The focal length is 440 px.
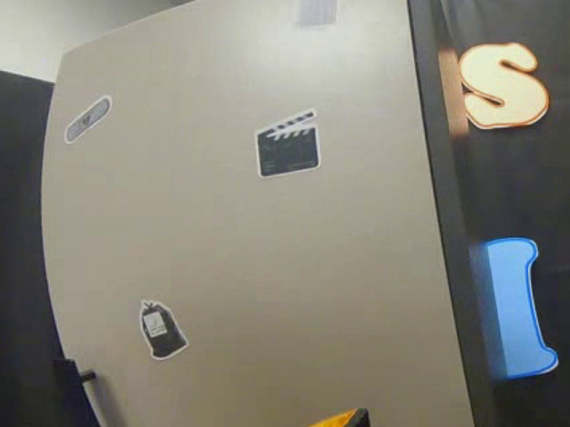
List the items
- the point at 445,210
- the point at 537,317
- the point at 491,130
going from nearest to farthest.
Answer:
the point at 445,210 → the point at 537,317 → the point at 491,130

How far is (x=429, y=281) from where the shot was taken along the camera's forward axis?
260 mm

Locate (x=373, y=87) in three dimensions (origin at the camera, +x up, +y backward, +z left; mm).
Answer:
(100, -285, -56)

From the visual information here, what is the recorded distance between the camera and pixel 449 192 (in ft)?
0.84

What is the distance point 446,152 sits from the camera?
257 millimetres

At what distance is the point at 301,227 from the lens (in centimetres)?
29.1

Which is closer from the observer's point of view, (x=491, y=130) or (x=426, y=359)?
(x=426, y=359)

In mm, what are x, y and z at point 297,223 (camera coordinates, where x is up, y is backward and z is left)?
(-8, -293, -9)

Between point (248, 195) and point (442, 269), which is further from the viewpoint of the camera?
point (248, 195)

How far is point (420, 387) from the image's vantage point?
0.26 meters

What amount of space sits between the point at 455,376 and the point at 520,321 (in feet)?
1.73

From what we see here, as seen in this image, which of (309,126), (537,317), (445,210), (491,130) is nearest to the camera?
(445,210)

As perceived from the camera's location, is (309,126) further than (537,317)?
No

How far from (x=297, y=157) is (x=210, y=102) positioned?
93 millimetres

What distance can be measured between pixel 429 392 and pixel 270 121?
242 millimetres

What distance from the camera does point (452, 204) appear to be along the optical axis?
25.4 centimetres

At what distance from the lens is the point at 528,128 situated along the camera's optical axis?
0.74 meters

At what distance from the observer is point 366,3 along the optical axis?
0.972 ft

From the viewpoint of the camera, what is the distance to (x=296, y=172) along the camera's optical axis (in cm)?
29.7

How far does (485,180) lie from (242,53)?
2.019 ft

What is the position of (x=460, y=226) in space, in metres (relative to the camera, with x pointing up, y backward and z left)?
(-0.009, -0.252, -0.110)

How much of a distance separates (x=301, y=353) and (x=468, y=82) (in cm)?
74.7
